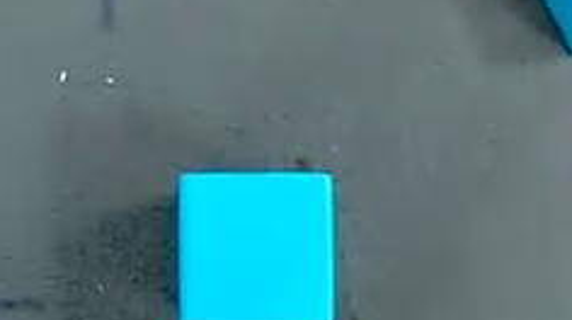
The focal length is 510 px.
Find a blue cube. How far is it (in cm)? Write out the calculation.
Location: (255, 231)
Edge pixels: (180, 250), (333, 250)
Apparent size = 333 − 180 = 153 px
Actual size ≈ 2.9 cm
Distance from the camera = focal length × actual size / apparent size = 510 × 2.9 / 153 = 9.7 cm
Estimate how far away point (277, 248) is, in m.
0.10
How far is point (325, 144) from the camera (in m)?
0.13
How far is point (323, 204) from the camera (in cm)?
9.9
